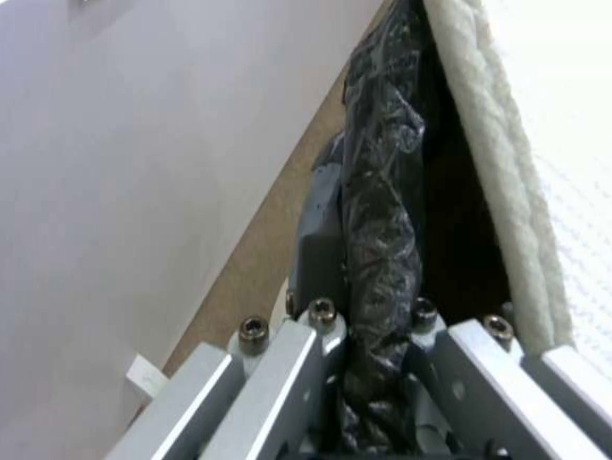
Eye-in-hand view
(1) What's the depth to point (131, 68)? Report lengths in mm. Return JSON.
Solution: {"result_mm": 273}
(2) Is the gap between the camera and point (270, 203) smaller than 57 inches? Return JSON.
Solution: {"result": true}
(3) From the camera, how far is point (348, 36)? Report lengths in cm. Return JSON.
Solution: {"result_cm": 84.0}
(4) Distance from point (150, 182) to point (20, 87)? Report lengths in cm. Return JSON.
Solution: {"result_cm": 14.1}
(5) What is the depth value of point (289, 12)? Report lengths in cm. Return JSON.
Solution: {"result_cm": 50.2}
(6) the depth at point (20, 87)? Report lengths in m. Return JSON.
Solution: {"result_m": 0.204}
